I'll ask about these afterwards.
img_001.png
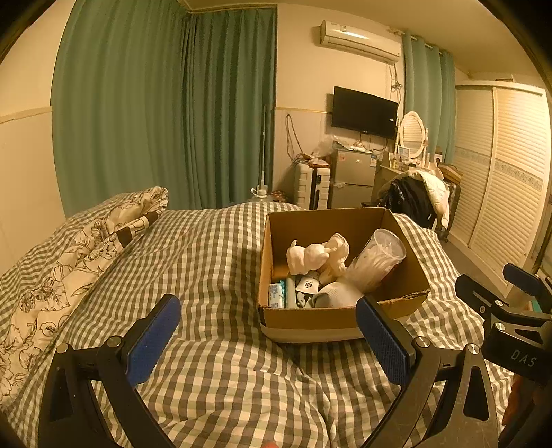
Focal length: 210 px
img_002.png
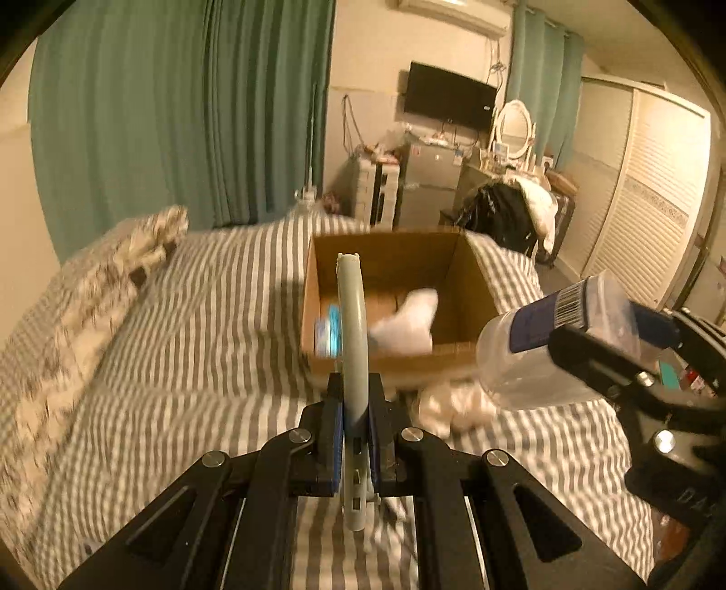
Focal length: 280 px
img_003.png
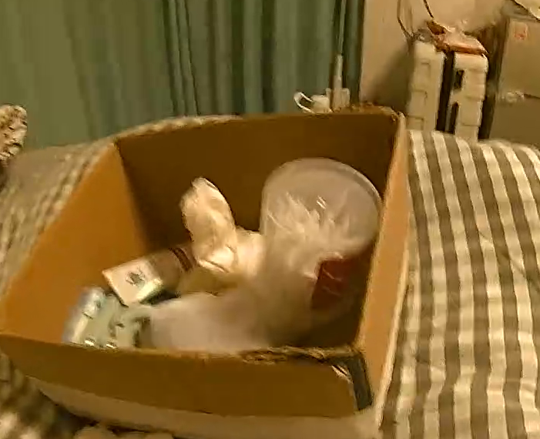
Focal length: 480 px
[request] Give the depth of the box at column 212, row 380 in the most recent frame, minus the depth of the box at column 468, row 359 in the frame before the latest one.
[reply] -8.9cm
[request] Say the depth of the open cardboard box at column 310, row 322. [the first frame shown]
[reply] 21.5cm
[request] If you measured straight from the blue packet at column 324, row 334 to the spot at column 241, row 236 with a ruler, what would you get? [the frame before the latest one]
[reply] 38.7cm
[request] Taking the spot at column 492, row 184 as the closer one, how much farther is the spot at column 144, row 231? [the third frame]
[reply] 7.1cm
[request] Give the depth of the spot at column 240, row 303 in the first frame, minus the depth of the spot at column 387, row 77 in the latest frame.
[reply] -172.9cm
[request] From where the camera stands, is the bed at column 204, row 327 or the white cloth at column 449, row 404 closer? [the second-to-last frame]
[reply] the white cloth
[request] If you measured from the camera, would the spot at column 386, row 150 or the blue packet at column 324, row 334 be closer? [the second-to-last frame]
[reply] the blue packet at column 324, row 334
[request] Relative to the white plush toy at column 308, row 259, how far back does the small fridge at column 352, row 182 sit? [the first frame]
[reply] 146.5cm
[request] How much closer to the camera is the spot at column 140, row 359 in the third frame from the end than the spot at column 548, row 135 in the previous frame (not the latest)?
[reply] 156.0cm
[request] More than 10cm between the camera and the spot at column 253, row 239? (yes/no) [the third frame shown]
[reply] yes
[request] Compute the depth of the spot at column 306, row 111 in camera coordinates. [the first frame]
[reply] 186.8cm
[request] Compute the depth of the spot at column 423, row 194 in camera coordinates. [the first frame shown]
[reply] 100.8cm
